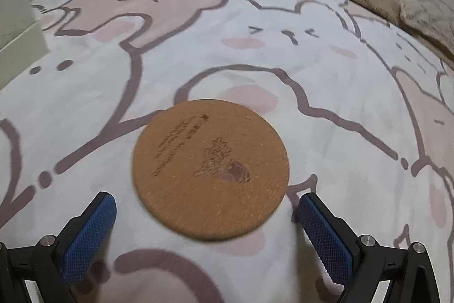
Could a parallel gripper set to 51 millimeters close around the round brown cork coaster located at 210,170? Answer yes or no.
No
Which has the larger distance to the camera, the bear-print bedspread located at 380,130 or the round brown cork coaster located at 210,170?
The bear-print bedspread, I'd say.
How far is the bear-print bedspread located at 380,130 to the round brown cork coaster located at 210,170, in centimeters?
Straight line: 16.8 centimeters.
